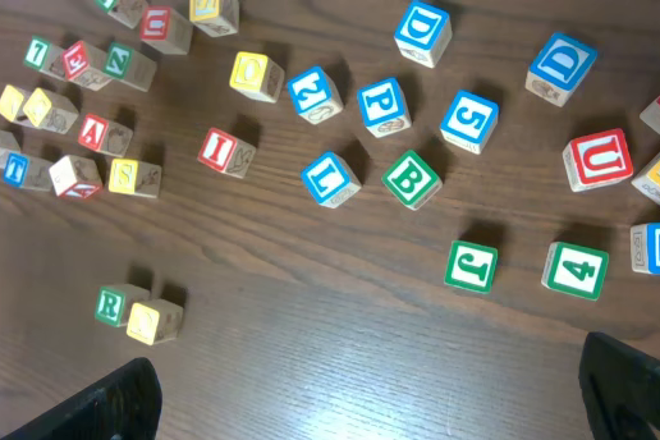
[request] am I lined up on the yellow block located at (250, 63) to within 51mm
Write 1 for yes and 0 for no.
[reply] 0
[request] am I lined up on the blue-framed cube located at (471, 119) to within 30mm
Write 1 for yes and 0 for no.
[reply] 0
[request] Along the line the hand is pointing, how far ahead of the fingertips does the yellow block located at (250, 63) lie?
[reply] 287mm.
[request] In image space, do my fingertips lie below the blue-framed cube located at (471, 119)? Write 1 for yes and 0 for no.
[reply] 1.
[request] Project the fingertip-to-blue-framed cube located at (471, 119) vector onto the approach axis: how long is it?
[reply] 213mm.
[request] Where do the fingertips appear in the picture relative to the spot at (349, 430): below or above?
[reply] Above.
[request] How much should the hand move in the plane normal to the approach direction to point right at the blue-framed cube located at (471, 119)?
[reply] Right: 77mm, up: 22mm.
